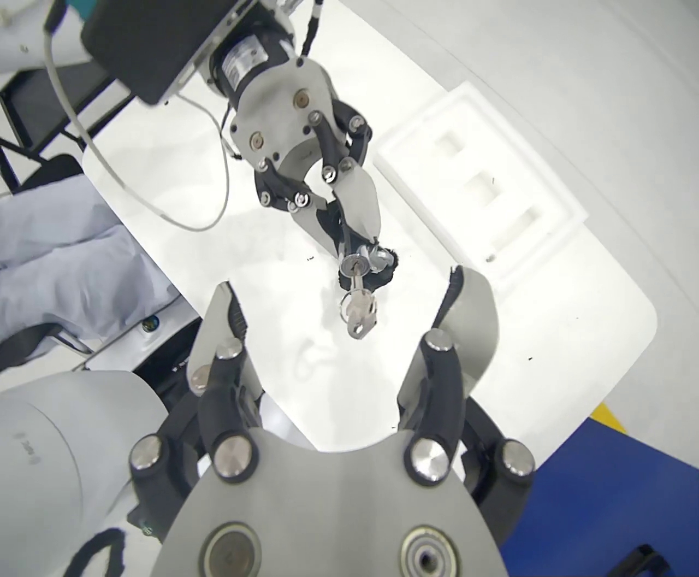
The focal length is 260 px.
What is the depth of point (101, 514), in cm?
28.2
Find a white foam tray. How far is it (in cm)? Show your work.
Position in the image: (467, 173)
Edges: (418, 115), (543, 261)
Span in the image = √((543 - 418)² + (261 - 115)²) = 192 px
Physical span ≈ 32.9 cm
Depth = focal length · physical span / span in the image = 260 · 32.9 / 192 = 44.6 cm
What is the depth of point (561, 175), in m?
1.06
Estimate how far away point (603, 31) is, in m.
1.12
